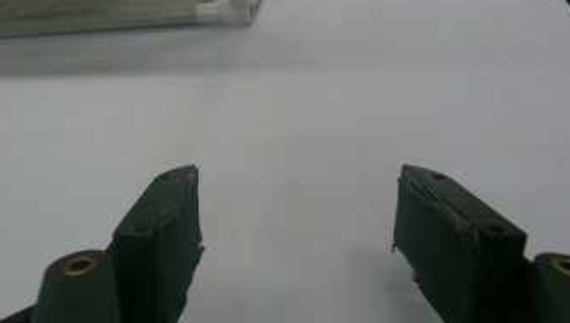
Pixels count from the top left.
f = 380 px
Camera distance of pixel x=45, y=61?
233mm
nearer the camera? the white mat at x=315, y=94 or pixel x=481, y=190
Pixel x=481, y=190
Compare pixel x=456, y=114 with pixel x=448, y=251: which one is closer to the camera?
Pixel x=448, y=251
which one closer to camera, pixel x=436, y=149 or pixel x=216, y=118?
Pixel x=436, y=149
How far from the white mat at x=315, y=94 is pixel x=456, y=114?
61mm
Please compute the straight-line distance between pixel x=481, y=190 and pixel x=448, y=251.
69mm
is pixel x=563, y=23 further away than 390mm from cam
No
